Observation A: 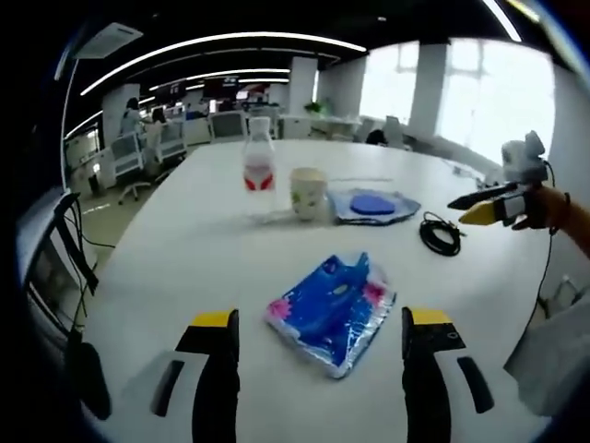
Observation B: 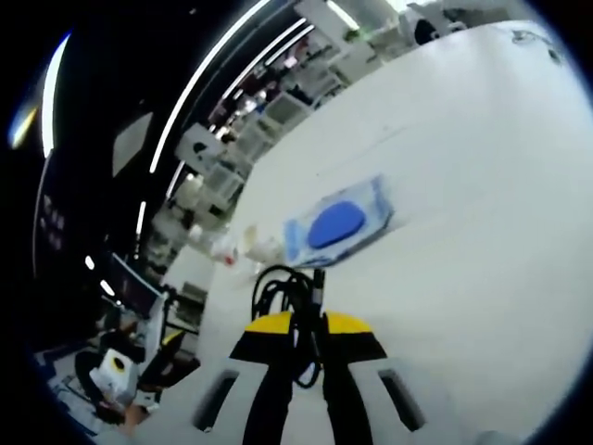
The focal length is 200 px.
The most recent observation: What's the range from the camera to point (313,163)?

534 mm

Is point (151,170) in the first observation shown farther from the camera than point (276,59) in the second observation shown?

no

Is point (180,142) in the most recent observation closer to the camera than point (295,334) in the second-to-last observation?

no

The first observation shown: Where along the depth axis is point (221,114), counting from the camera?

1628 mm

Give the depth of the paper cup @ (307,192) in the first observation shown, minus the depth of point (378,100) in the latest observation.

-151 mm

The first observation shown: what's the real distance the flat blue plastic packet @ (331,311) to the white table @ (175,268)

221 mm

